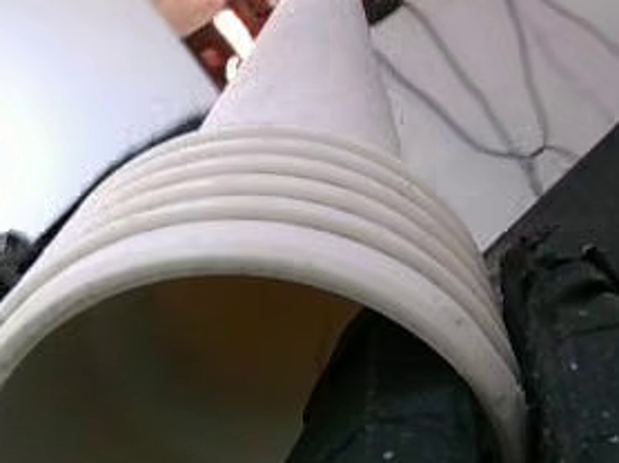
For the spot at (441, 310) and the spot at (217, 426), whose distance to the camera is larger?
The spot at (217, 426)
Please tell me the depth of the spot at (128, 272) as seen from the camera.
About 2.8 in
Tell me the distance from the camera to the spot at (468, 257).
About 3.3 in
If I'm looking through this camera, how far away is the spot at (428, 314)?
About 2.7 in
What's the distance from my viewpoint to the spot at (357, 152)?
About 3.4 in
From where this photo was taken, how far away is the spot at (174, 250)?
About 2.7 in
